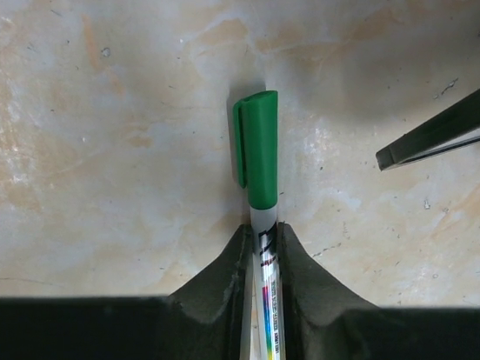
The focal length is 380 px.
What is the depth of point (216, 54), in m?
0.120
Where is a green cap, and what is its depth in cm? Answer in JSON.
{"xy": [256, 108], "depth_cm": 12.1}
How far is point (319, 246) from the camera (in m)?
0.165
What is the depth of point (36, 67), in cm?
11.0
